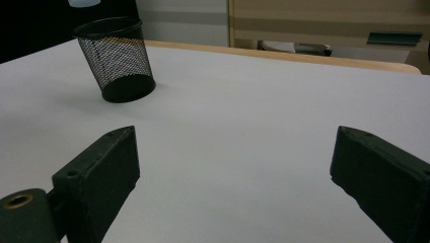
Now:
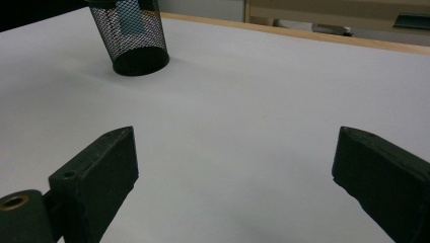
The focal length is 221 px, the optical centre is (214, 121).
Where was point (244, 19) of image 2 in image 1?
[229, 43]
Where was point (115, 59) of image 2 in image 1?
[103, 87]
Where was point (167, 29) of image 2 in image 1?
[154, 57]
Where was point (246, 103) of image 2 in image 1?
[229, 122]
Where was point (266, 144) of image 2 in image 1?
[247, 159]
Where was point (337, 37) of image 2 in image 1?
[314, 58]
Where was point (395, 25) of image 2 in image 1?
[368, 42]
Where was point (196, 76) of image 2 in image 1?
[181, 99]
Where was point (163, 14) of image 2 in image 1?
[150, 42]
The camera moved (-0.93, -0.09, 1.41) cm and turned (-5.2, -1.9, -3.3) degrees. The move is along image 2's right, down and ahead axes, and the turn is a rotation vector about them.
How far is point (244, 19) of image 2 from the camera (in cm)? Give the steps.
In image 1: (229, 43)
Lens distortion: small
Without the rotation = (229, 43) rotated by (5.2, 1.9, 3.3) degrees = (242, 21)
Shift in x = 242 - 244 = -2 px, too small to triangulate
Depth ≈ 145.3 cm
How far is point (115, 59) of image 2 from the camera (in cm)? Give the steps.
In image 1: (103, 87)
Lens distortion: small
Without the rotation = (103, 87) rotated by (5.2, 1.9, 3.3) degrees = (113, 61)
Shift in x = 113 - 115 = -2 px, too small to triangulate
Depth ≈ 29.2 cm
